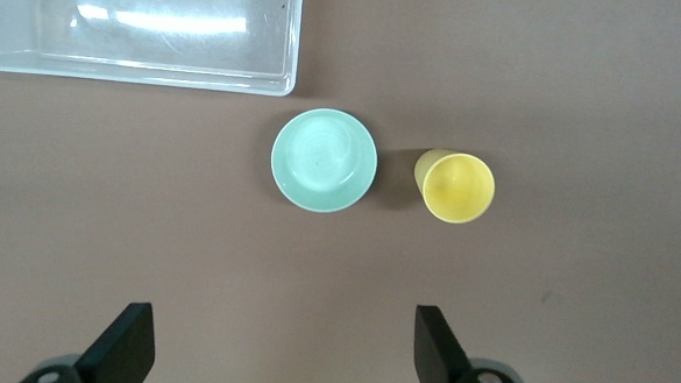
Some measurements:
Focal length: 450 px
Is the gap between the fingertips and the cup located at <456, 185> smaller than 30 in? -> yes
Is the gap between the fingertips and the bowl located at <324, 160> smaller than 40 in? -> yes
